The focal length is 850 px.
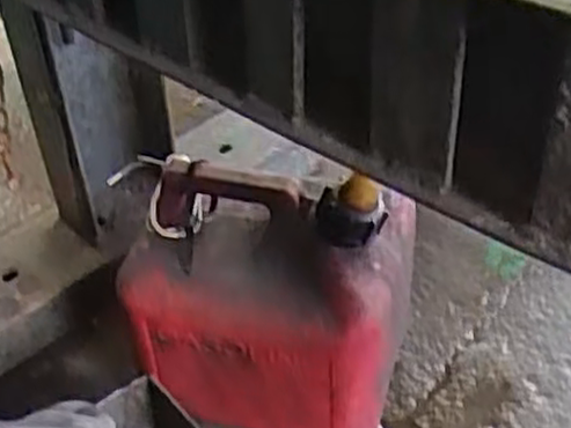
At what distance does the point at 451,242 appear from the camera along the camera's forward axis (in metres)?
1.030

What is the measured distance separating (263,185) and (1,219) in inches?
20.79

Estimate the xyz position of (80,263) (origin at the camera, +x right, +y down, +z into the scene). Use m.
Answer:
(-0.228, 0.055, 0.940)

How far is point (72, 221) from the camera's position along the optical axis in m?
1.004

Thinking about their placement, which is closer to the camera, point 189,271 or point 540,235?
point 540,235

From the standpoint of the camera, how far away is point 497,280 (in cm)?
98.8

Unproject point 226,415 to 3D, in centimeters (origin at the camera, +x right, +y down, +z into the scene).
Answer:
(-5.7, 19.3, 79.7)

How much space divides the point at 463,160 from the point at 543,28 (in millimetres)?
170

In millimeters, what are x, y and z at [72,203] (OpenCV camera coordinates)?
(-248, -12, 988)

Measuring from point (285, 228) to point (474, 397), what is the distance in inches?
11.42

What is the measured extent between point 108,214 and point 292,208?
0.357m

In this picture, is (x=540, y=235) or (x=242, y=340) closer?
(x=540, y=235)

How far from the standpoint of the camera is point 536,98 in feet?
1.696

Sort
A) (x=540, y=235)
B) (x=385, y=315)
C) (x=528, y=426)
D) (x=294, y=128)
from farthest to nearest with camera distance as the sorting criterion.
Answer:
(x=528, y=426), (x=385, y=315), (x=294, y=128), (x=540, y=235)

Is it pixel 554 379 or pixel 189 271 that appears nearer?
pixel 189 271

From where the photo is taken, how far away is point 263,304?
2.316 ft

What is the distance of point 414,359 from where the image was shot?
0.905 meters

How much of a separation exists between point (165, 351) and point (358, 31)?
39.6 centimetres

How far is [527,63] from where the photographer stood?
1.587ft

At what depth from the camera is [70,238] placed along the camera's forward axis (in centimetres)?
99.8

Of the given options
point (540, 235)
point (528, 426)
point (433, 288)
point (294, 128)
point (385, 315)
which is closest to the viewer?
point (540, 235)

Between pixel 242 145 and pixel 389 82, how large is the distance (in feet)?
2.090

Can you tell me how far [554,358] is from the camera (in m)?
0.889
